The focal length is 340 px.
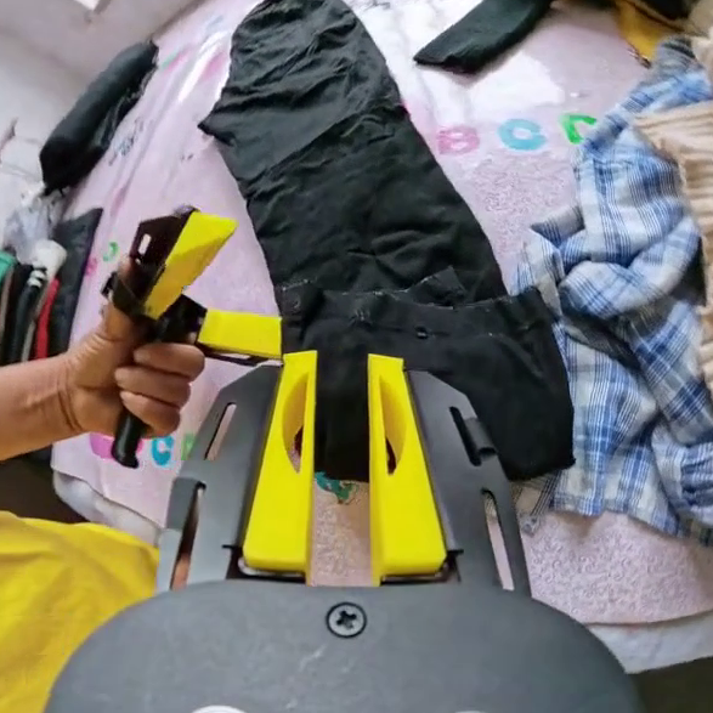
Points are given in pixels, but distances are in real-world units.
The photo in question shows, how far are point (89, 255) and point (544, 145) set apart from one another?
954 millimetres

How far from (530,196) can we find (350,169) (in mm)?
197

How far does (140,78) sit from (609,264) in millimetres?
1701

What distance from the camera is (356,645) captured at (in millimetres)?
40

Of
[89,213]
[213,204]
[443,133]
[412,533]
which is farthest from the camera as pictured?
[89,213]

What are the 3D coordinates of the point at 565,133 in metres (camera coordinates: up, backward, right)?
(0.243, -0.288, 0.233)

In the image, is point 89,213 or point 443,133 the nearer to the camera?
point 443,133

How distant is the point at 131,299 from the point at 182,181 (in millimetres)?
507

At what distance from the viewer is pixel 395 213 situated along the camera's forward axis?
32.8 cm

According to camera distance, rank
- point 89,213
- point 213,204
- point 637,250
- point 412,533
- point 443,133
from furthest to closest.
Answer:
point 89,213, point 213,204, point 443,133, point 637,250, point 412,533

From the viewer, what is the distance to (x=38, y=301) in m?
0.590

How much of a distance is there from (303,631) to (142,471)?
0.493 m

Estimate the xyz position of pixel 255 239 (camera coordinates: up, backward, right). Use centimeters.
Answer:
(15.3, -41.8, -13.1)

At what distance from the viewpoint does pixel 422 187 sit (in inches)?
12.72

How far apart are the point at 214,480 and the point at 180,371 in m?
0.183

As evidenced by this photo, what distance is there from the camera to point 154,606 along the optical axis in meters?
0.041

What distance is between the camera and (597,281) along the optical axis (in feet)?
0.721

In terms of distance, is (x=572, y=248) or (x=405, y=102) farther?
(x=405, y=102)

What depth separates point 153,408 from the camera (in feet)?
0.716

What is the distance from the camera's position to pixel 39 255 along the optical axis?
0.619m

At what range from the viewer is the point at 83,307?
2.017 feet

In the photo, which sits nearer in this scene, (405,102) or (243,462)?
(243,462)

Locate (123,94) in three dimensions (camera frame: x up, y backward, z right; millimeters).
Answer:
(1048, -912, -913)
